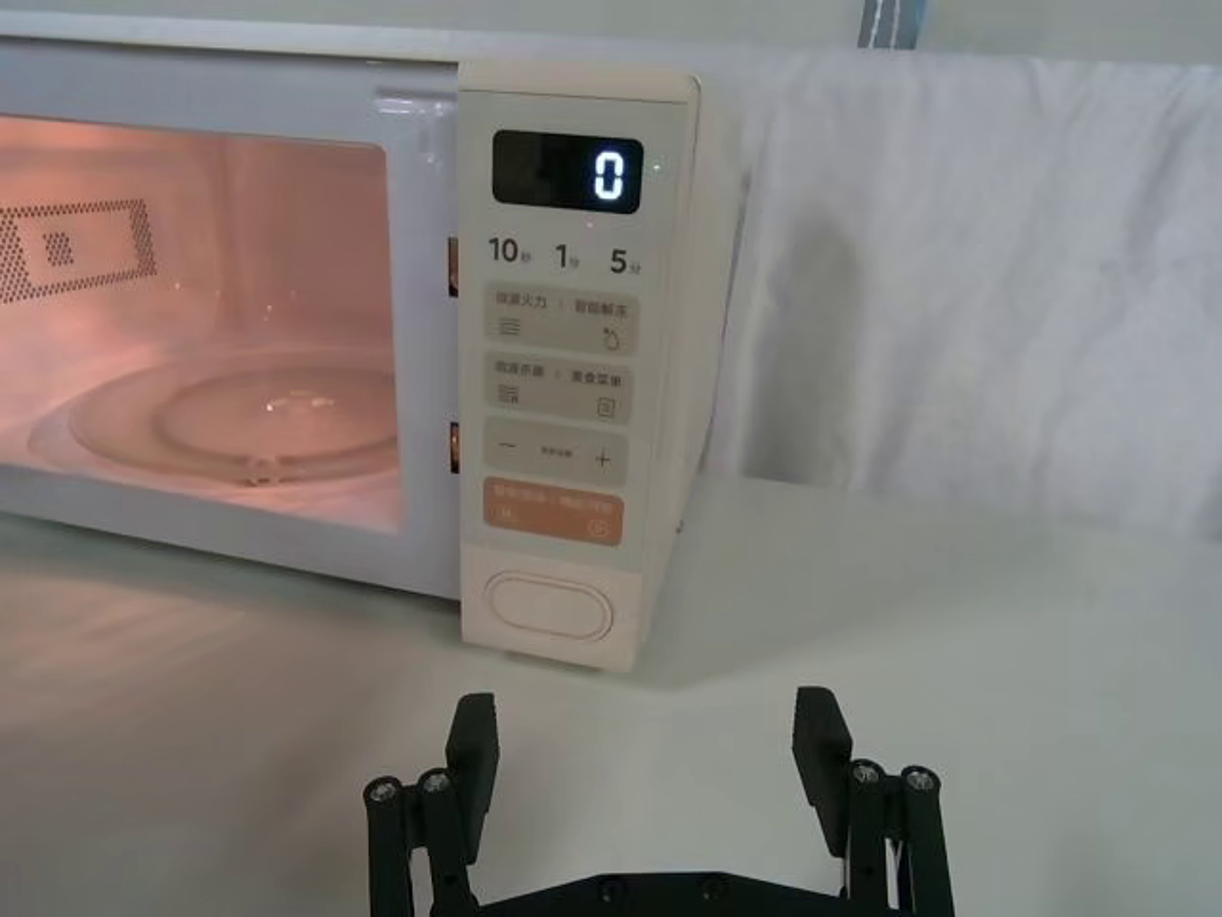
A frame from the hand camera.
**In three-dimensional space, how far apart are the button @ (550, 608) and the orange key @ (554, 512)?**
About 47 millimeters, straight-line.

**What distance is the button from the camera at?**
Estimated at 326 millimeters.

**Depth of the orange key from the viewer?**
The orange key sits about 306 millimeters away.

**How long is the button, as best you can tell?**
It's 56 millimeters long.

